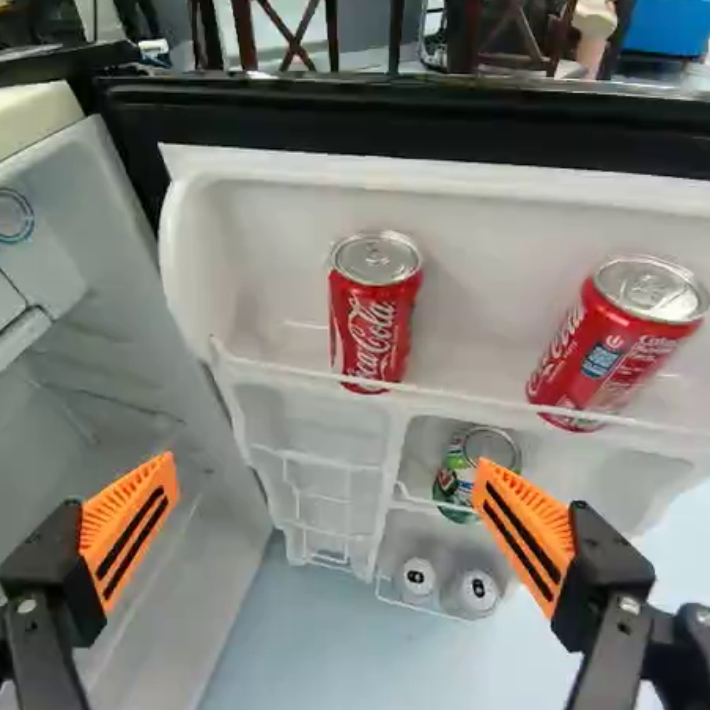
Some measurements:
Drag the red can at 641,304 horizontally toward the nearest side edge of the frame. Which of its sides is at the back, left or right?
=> Left.
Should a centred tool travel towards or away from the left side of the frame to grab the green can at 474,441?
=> Away from.
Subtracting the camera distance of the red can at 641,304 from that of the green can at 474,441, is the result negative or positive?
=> Positive.
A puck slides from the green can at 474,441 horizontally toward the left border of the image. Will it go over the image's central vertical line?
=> Yes.
